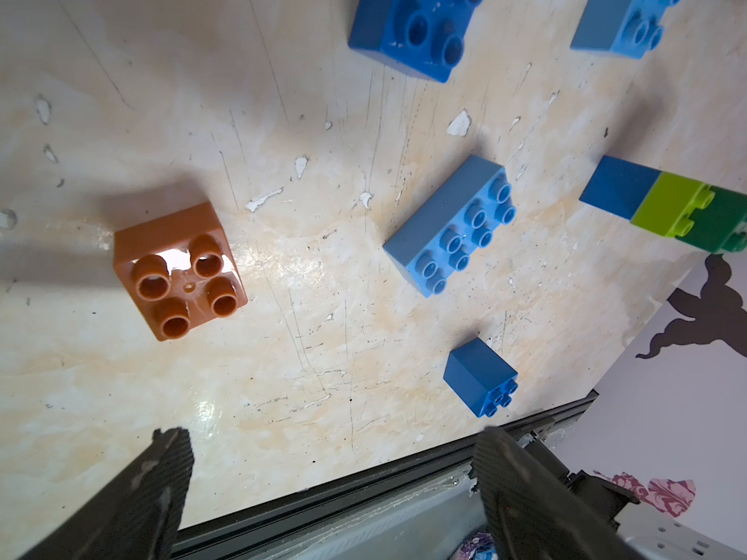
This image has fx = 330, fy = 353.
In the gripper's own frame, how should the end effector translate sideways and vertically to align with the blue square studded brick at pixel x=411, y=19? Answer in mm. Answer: right by 23mm / up by 104mm
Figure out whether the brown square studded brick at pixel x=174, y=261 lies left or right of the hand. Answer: left
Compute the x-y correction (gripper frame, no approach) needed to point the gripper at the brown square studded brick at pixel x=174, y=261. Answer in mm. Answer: left by 46mm / up by 45mm
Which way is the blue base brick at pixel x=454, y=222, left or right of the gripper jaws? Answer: right
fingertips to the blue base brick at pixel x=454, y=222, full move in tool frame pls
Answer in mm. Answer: right by 58mm / up by 35mm / forward by 82mm
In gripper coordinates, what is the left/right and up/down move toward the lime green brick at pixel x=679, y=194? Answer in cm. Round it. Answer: right by 20cm / up by 4cm
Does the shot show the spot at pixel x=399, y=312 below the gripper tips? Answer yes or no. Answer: no
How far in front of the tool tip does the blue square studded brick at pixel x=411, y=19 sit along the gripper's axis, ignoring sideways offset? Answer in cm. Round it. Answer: 5cm
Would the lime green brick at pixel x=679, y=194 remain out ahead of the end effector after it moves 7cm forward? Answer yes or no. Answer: yes
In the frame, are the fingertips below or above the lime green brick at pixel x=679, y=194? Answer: below
